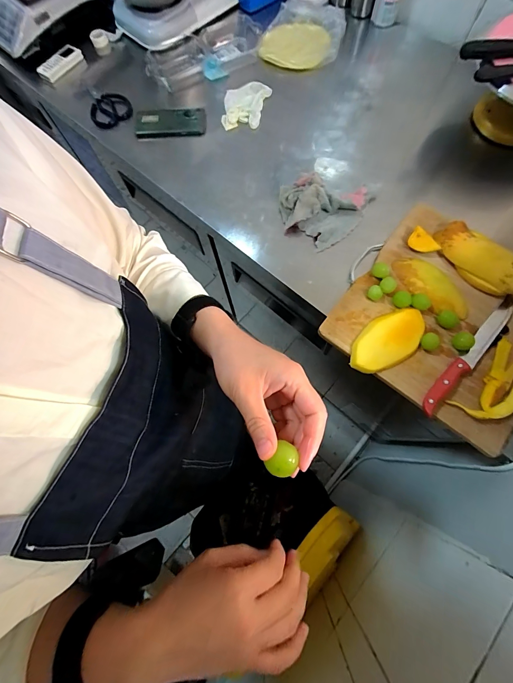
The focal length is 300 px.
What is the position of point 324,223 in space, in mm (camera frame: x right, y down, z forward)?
(139, -242, 615)

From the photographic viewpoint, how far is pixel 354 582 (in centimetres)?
62.5

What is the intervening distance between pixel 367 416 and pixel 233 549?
2.519 feet

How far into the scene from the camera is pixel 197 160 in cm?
71.7

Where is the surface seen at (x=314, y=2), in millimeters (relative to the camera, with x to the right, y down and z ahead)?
(152, -887, 785)

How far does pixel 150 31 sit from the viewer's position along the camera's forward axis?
782 millimetres

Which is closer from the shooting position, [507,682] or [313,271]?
[507,682]

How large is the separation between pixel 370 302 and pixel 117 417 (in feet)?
1.522

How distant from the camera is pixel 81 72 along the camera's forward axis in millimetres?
816

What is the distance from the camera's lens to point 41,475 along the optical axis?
198 mm

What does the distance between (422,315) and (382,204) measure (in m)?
0.261

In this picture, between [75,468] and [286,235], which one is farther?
[286,235]

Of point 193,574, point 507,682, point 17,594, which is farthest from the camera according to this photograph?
point 507,682

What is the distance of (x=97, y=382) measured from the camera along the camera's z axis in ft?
0.741

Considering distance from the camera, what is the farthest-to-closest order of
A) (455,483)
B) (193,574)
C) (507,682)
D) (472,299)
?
(455,483)
(472,299)
(507,682)
(193,574)

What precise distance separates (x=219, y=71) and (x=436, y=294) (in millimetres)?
772

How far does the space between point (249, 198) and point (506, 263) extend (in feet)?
1.628

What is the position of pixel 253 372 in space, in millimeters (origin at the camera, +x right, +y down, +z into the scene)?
(-3, 25, 247)

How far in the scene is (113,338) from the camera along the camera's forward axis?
0.235 meters

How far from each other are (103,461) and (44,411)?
61 mm

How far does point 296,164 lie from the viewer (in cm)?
67.0

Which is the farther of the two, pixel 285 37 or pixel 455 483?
pixel 285 37

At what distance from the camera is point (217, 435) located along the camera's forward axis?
1.339 ft
